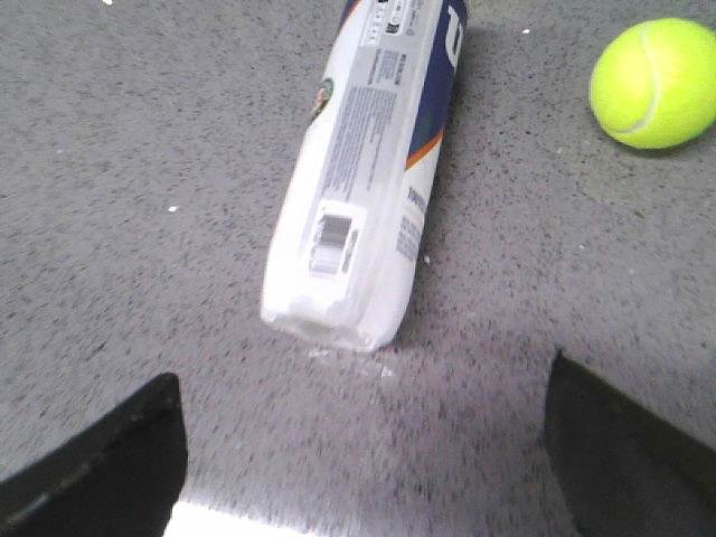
move needed by the fingertips to reach the ball at (652, 88), gripper frame
Measure in inches. A rough figure will do. right by 6, then up by 2, then forward by 8
